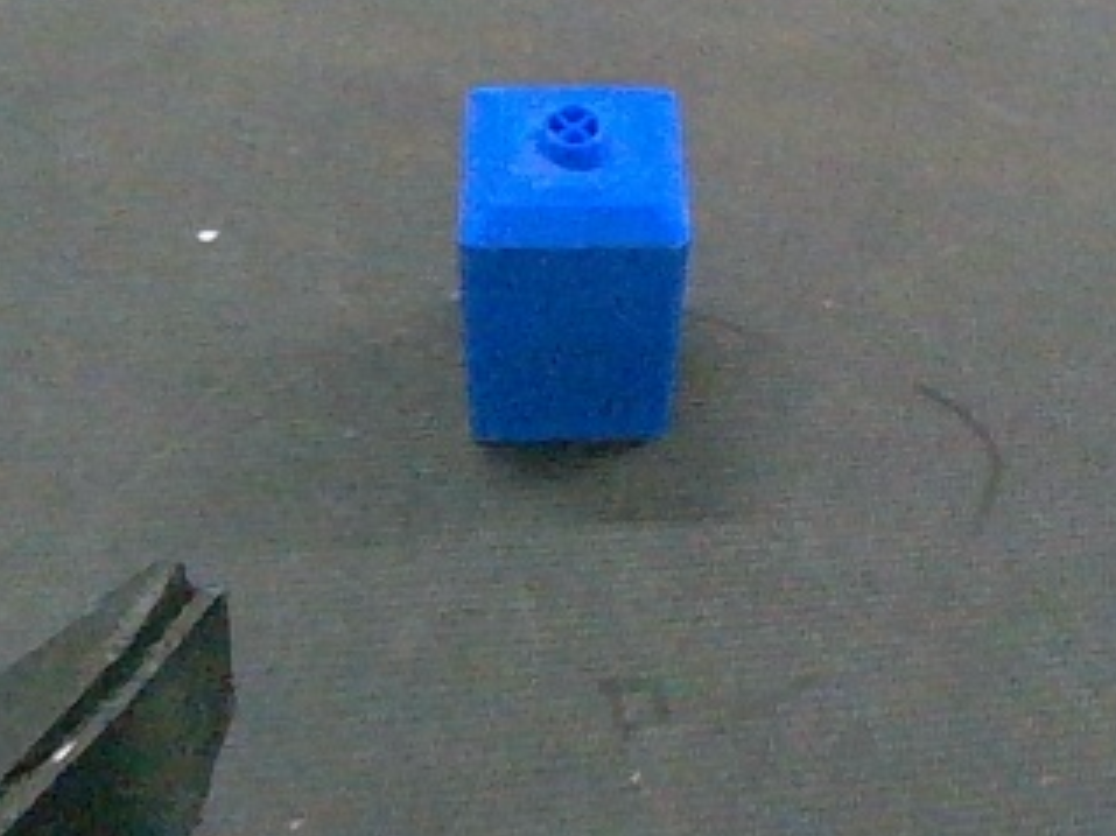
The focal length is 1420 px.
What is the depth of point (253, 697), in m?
0.27
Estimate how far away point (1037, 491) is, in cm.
31.9
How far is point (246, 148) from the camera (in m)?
0.38
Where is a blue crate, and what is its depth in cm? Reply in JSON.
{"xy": [571, 201], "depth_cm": 27.3}
